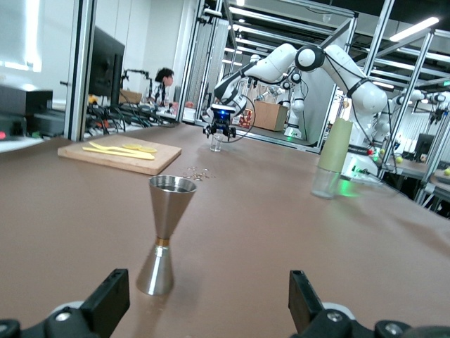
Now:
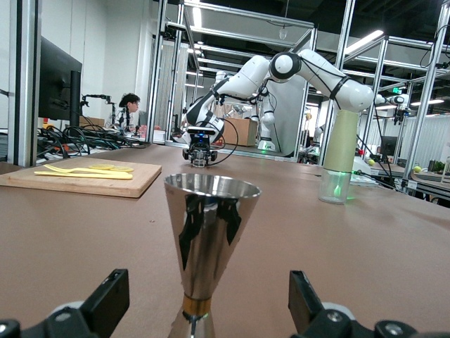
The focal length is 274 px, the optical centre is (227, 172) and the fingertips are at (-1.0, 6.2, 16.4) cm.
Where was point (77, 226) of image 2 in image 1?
[110, 192]
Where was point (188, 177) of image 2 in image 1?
[163, 177]
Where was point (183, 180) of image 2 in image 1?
[160, 179]
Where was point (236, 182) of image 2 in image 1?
[187, 181]
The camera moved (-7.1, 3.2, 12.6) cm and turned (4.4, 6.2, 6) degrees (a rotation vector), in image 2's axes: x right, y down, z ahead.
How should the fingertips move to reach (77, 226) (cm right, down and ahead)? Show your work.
Match in image 1: (110, 192)
Lens distortion: small
Corrected for the turn = (110, 192) rotated by (-4.4, -6.2, -6) degrees = (76, 230)
Disparity in y = 230 - 226 = 4 px, too small to triangulate
Depth by eye ≈ 33.8 cm
Right of the camera ≈ -18.7 cm
Down from the camera ≈ 6.8 cm
From the fingertips = (right, down, depth) - fingertips = (-18.7, 6.8, 33.8) - (-1.0, 6.2, 16.4) = (-17.7, 0.6, 17.4) cm
Between the fingers? no
